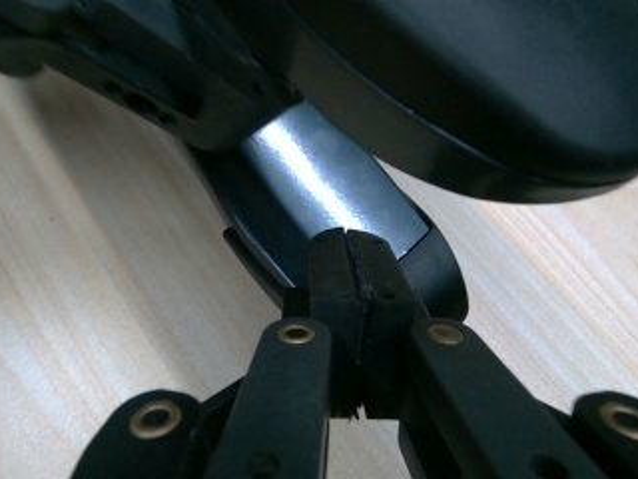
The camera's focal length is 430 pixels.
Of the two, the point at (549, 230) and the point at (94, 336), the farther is the point at (549, 230).
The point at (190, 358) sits 11.7 centimeters from the camera.
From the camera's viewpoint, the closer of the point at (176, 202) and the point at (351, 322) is the point at (351, 322).
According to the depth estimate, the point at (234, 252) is 12.8 centimeters from the camera.
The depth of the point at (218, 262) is 12.8 centimeters.
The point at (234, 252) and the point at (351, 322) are 6.5 centimeters apart.
